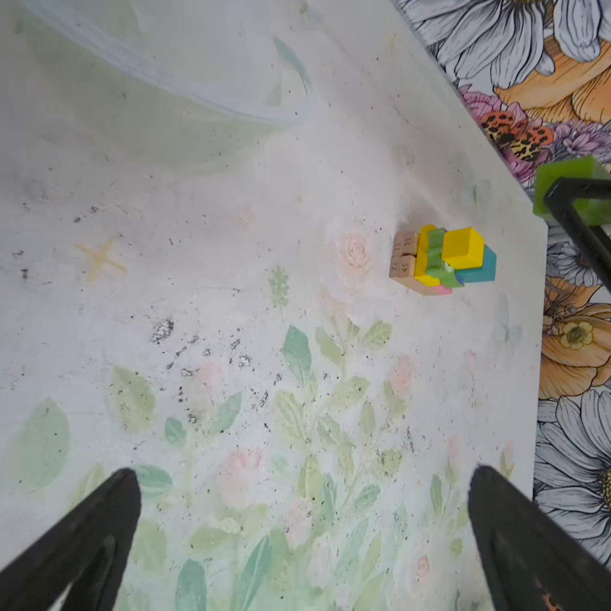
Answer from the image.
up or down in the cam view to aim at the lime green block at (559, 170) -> Up.
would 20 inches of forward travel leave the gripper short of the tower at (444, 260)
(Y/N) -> N.
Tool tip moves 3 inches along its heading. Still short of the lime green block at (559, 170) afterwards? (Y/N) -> Y.
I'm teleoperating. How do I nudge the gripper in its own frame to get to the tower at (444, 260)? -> Right: 6.0 inches, down: 1.8 inches, forward: 11.0 inches.
